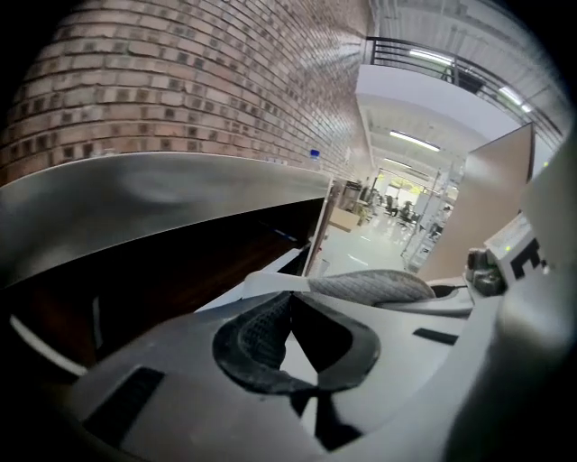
Operator: The surface at (224, 283) closer than 500 millimetres to the lens? Yes or no?
Robot: yes
Operator: What's the distance from my viewpoint to the surface at (167, 207)? No need to be exact. Say it as you would aloud.
Robot: one hundred six millimetres
Operator: How much further from the lens than the surface at (185, 212) is the surface at (254, 253)? No need to be exact. Say it as you would aloud.
Robot: three hundred forty-two millimetres
Operator: What is the depth value of the surface at (282, 109)? No need to be exact. Say it as you would aloud.
Robot: seven hundred twenty-two millimetres
